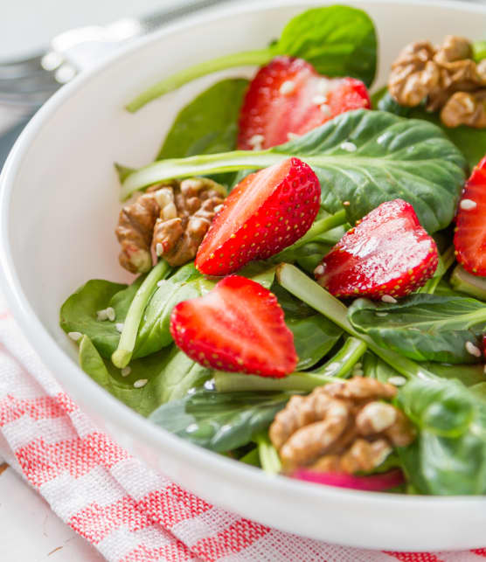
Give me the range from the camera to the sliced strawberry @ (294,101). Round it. Around 0.32 metres.
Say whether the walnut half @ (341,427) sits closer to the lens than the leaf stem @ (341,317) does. Yep.
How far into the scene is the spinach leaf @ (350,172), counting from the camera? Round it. Around 0.28 metres.
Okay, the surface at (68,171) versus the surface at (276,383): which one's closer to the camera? The surface at (276,383).
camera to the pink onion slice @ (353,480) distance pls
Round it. Around 0.22 metres.
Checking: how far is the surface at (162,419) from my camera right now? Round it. Around 0.24 metres.
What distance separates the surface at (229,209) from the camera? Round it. Around 0.27 metres.
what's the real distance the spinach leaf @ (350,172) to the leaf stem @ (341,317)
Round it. Around 0.04 metres.
